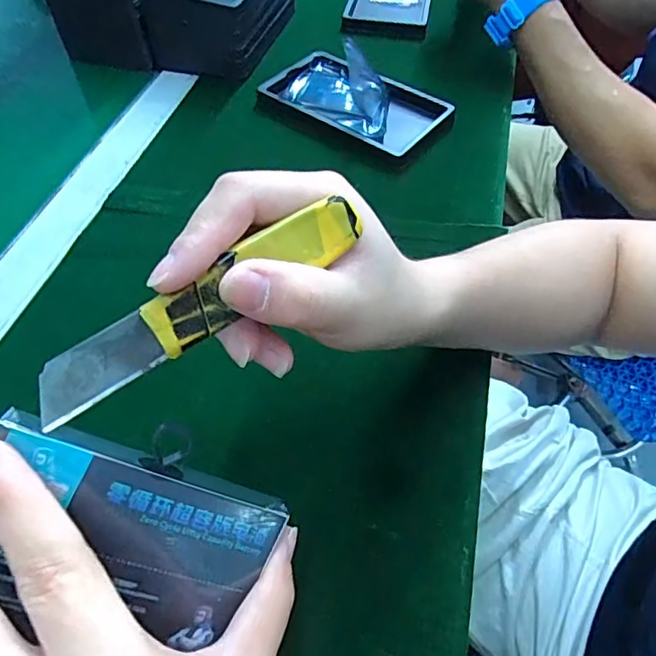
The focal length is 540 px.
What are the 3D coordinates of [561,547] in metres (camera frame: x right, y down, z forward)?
(0.208, 0.195, 0.476)

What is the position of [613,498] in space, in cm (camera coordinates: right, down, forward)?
(26.7, 15.9, 49.5)

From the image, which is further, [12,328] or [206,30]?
[206,30]

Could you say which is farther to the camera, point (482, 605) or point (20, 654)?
point (482, 605)

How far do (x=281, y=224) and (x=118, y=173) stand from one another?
1.013 ft

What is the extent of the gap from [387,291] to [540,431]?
38.7 cm

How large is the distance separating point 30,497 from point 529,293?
247mm

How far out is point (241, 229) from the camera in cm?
17.4

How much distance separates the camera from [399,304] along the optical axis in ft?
0.70

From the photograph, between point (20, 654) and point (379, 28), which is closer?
point (20, 654)

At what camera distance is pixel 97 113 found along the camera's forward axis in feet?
1.92

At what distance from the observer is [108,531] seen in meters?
0.17

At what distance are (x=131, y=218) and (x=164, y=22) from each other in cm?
20.3

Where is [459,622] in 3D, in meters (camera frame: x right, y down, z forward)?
(0.061, 0.135, 0.250)

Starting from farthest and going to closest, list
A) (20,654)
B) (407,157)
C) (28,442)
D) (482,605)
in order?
(482,605)
(407,157)
(28,442)
(20,654)

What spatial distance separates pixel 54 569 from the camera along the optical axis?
14.6 cm

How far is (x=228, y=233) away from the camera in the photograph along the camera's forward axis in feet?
0.56

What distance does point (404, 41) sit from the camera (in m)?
0.54

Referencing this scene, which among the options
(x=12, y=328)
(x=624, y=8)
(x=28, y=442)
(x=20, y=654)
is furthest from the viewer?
(x=624, y=8)

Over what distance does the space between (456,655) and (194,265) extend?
0.21 metres

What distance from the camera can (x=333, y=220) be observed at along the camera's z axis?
18.4 cm

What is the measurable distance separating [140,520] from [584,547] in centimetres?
42.8

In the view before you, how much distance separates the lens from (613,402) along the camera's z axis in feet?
2.37
